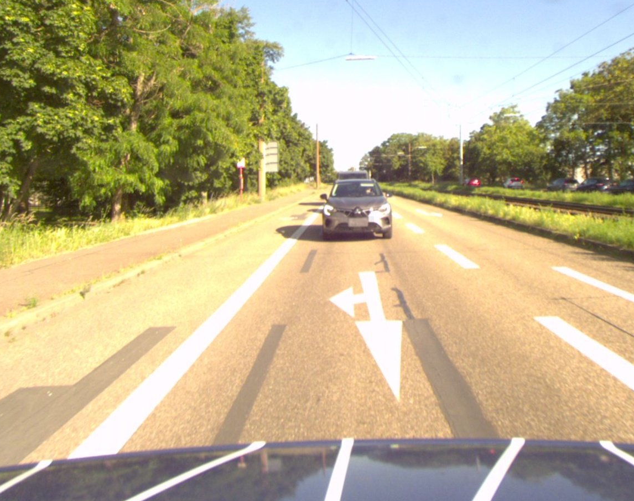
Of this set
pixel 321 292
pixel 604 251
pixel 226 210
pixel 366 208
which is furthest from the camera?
pixel 226 210

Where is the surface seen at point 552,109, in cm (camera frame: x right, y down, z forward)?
(2538, -1514, 5096)

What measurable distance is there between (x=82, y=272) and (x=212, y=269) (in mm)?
2298

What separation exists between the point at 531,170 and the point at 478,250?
229 feet

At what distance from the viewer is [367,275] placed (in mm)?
8970

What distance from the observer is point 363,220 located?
41.5 ft

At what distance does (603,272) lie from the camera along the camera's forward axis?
838 centimetres

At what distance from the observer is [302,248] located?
41.9ft

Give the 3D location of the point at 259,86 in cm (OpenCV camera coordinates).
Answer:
(-427, -1263, 3770)

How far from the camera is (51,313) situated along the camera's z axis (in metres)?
6.72

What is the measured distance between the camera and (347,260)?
1058 cm

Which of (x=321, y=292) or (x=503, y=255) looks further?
(x=503, y=255)

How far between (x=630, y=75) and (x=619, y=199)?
75.6 ft

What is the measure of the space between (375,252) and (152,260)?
4.81m

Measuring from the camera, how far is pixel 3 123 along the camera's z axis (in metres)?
11.6

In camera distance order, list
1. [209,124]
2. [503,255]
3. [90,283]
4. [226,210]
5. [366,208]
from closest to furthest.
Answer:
[90,283]
[503,255]
[366,208]
[209,124]
[226,210]

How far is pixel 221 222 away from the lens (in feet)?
67.2

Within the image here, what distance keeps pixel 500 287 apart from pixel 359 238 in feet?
22.6

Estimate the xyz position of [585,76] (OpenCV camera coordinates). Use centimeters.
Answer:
(3001, -1930, 5225)

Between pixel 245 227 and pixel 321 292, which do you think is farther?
pixel 245 227

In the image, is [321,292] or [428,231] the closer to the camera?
[321,292]

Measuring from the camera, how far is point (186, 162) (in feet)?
61.4

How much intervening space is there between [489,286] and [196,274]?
17.5ft
